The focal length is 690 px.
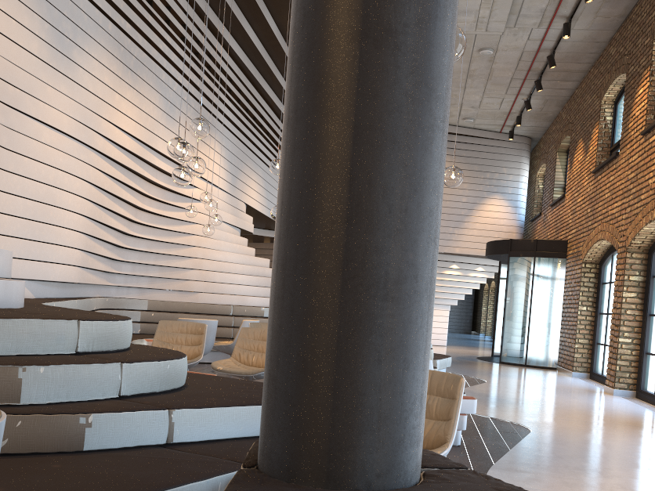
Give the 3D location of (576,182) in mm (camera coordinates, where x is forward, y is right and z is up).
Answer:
(14509, 5161, 1285)

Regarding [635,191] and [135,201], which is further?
[635,191]

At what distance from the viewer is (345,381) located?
1.39m

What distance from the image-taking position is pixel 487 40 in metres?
13.3

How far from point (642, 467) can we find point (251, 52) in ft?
32.5

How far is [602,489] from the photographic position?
14.3ft

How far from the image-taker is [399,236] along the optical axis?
143 cm

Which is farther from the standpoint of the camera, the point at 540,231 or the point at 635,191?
the point at 540,231

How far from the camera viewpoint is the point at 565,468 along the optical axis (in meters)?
4.90

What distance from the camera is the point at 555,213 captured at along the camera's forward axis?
54.0 feet

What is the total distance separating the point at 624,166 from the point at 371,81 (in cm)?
1064

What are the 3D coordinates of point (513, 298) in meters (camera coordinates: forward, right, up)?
(15.15, 4.10, -1.18)

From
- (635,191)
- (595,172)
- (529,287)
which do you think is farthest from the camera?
(529,287)

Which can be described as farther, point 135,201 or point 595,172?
point 595,172

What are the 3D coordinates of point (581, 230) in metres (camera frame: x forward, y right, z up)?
(13.54, 4.96, 0.28)

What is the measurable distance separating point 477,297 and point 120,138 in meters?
30.7

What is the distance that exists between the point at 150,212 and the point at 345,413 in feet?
29.8

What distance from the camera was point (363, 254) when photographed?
55.5 inches

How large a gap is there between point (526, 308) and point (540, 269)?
893 mm

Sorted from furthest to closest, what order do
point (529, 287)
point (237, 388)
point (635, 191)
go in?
point (529, 287) → point (635, 191) → point (237, 388)

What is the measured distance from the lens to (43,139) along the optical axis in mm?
6514

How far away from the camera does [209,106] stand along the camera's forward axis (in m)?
11.2

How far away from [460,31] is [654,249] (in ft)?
27.4
